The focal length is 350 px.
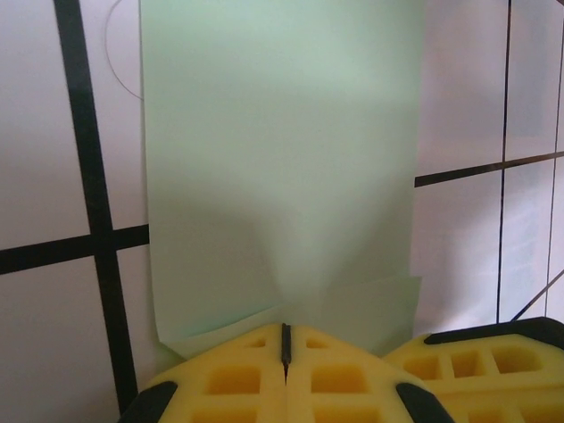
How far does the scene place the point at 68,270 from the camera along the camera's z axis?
6.2cm

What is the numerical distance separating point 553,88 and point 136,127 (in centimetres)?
27.8

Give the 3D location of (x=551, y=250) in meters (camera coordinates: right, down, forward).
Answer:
(0.208, 0.030, 0.269)

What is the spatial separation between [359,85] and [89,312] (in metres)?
0.09

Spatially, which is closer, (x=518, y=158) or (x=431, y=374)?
(x=431, y=374)

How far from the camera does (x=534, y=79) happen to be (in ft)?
0.69

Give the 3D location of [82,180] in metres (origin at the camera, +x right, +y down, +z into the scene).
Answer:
(-0.036, -0.006, 0.063)

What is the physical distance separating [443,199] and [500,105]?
7.3 centimetres

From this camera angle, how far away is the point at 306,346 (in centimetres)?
8.0

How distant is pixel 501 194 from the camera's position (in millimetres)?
192

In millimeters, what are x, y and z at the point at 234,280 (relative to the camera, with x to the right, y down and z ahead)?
(-12, 17, 85)

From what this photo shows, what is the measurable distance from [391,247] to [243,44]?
84mm

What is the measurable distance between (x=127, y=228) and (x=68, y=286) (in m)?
0.01

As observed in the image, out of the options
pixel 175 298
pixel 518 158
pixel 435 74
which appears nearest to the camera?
pixel 175 298

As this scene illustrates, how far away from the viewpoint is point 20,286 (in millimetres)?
58

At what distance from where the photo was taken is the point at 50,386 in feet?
0.20

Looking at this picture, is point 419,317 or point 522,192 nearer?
point 419,317

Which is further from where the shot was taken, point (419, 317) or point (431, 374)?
point (419, 317)

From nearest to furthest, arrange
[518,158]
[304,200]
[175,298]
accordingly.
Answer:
[175,298], [304,200], [518,158]

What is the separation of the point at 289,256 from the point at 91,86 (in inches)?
2.37

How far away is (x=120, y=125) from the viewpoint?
66 millimetres

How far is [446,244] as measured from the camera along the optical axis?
0.507ft

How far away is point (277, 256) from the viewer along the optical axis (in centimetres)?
9.3
